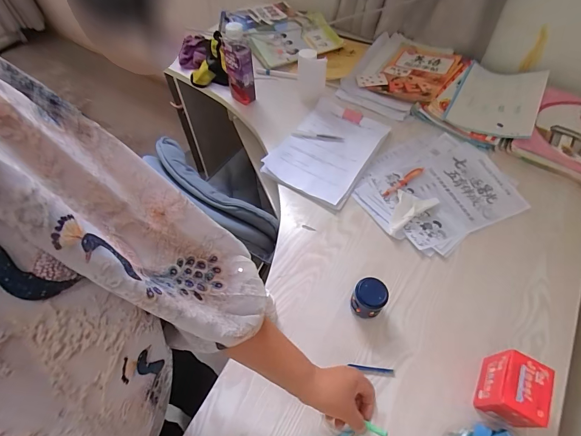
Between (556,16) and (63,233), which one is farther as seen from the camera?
(556,16)

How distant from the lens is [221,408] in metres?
0.52

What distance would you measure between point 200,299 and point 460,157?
2.394 feet

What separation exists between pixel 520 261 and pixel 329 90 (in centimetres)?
65.2

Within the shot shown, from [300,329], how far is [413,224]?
0.33m

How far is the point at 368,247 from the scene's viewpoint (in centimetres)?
68.2

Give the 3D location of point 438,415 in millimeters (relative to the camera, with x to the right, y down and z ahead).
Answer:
(236, 314, 524)

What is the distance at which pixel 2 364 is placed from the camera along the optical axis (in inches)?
7.33

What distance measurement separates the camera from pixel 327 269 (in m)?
0.66

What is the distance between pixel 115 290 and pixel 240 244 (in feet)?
0.62

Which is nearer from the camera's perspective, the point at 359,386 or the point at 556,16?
the point at 359,386

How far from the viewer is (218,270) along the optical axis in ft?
1.25

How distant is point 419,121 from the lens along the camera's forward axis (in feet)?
2.90

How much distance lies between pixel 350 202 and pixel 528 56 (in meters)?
0.73

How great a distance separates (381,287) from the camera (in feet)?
1.85

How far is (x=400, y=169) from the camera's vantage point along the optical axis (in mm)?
794

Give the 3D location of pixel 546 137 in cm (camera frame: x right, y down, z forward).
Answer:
(62.8, -19.8, 80.8)

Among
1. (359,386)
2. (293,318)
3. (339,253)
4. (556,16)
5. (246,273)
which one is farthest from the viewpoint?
(556,16)

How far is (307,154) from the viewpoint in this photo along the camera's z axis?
82.4cm

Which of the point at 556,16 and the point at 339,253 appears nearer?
the point at 339,253

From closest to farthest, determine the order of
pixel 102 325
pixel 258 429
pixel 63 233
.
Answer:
pixel 63 233
pixel 102 325
pixel 258 429

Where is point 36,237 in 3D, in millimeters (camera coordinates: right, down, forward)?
(-143, 11, 185)

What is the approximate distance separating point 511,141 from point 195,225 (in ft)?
2.65
